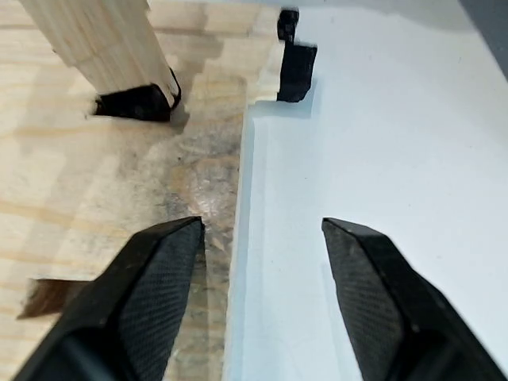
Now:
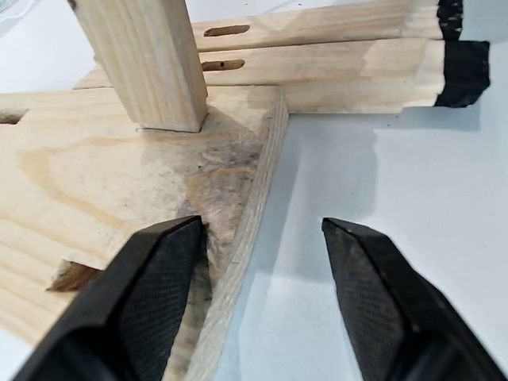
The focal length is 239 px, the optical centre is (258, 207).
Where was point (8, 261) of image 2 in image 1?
out of view
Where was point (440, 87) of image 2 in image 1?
[277, 88]
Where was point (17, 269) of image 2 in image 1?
out of view
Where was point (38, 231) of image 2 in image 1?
out of view
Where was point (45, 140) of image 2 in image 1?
out of view
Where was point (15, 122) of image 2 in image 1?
out of view
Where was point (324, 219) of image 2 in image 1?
on the gripper
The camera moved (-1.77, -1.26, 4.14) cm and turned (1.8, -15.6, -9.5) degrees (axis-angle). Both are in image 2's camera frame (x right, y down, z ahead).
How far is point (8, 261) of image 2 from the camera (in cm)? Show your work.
Same point in image 1: out of view, so can't triangulate
Estimated depth ≈ 10.5 cm
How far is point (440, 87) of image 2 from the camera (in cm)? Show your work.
Same point in image 1: (277, 88)
Lens distortion: small
With the camera's turn undone = (277, 88) rotated by (-1.8, 15.6, 9.5) degrees = (365, 100)
Shift in x = 365 - 440 = -75 px
Pixels from centre = 365 - 258 = 107 px
Depth = (focal length · move right - pixels from centre · move ahead) / shift = (239 · (-1.77) - 107 · 4.14) / (-75) = (-423.03 - 442.98) / (-75) = -866.01 / (-75) = 11.5 cm
